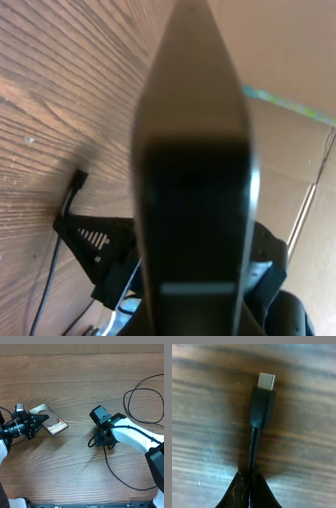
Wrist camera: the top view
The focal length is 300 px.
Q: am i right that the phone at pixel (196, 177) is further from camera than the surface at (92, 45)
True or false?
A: False.
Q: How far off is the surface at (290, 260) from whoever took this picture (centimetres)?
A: About 98.7 centimetres.
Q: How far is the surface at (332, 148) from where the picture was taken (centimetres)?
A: Depth: 98.9 centimetres.
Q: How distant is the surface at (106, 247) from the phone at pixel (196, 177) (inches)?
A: The distance is about 11.1 inches.
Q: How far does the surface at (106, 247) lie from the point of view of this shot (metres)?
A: 0.309 metres from the camera.
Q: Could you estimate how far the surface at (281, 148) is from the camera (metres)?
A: It's 1.020 metres away.
